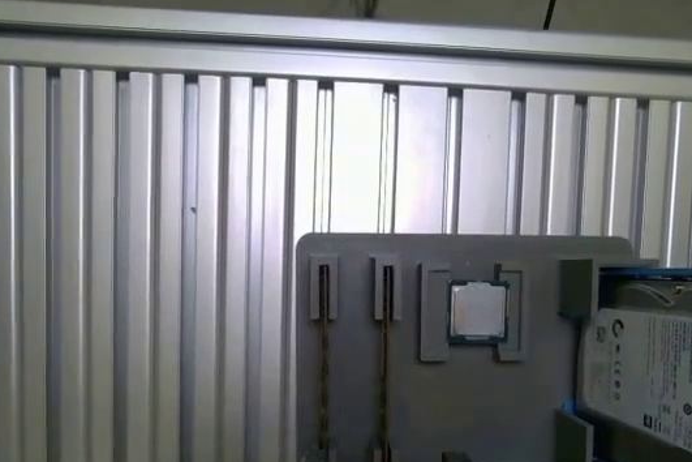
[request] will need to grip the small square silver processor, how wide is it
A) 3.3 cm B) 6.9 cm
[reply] A)
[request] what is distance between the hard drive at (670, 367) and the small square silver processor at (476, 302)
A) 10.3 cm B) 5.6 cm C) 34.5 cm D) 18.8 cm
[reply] A)
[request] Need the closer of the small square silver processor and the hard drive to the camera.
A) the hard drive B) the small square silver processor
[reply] A)
